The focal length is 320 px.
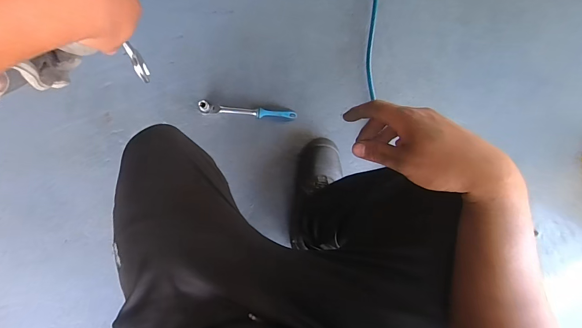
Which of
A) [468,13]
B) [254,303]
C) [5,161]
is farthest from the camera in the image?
[468,13]

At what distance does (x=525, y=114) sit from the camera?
98.4 centimetres

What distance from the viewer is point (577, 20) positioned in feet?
3.026

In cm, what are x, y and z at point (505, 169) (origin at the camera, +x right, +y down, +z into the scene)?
(18.5, 0.4, 27.4)

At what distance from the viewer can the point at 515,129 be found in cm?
100.6

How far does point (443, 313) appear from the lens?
359 millimetres

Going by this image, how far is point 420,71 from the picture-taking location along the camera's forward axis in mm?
881

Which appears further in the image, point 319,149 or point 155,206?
point 319,149

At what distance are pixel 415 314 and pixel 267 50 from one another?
2.230 ft

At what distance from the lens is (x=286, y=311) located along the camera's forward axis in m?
0.436

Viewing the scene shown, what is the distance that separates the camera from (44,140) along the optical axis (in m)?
0.750

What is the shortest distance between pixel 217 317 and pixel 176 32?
0.673 m

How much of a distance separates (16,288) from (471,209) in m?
0.969

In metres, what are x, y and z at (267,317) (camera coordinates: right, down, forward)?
(-0.032, 0.207, 0.431)

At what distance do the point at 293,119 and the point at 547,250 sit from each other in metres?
0.854

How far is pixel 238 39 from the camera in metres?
0.815

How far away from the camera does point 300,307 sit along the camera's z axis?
439mm

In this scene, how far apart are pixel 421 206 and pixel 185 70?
0.656m

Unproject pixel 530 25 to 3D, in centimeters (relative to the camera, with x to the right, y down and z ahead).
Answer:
(68.9, -39.7, 91.6)

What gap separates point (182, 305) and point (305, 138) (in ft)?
1.678

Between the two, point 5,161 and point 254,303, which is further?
point 5,161

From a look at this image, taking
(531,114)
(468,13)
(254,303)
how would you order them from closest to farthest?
(254,303) < (468,13) < (531,114)

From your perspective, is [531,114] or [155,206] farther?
[531,114]
